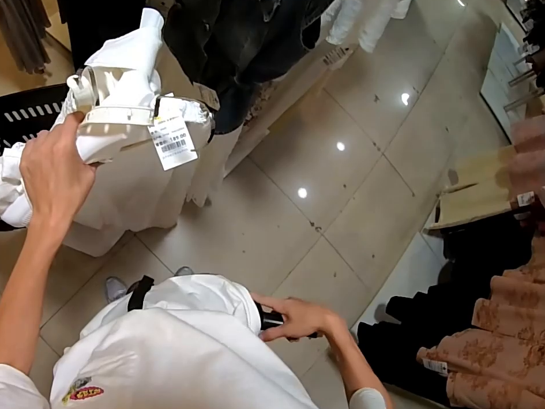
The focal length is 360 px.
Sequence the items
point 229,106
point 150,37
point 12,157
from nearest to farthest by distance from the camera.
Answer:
point 12,157 → point 150,37 → point 229,106

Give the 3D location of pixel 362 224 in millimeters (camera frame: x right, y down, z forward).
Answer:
(445, 90, 1694)

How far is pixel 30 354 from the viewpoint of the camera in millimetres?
311

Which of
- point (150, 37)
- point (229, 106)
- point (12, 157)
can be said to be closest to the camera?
point (12, 157)

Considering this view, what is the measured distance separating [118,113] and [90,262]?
105.9 cm

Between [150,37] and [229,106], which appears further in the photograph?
[229,106]

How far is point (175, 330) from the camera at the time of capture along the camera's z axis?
36.4 centimetres

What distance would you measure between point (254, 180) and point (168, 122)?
1.123 meters

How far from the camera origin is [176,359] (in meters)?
0.324

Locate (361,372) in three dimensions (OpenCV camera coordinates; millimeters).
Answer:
(147, 236, 472)

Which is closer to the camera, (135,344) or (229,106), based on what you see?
(135,344)

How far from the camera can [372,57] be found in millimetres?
1813

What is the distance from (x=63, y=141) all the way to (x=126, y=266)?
1.065m

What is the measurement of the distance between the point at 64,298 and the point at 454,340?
1.400 m

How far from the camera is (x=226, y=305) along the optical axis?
0.531m

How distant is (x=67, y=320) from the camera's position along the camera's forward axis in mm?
1162

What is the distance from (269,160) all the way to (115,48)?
3.895 feet

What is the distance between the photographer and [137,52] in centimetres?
40.0

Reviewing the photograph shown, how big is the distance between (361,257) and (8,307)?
156.0 centimetres

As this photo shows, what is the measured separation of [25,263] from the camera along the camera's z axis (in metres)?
0.309

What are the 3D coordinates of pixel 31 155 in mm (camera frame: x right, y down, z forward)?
(-258, -59, 319)

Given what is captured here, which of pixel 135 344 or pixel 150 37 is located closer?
pixel 135 344

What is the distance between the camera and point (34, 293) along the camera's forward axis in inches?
12.20
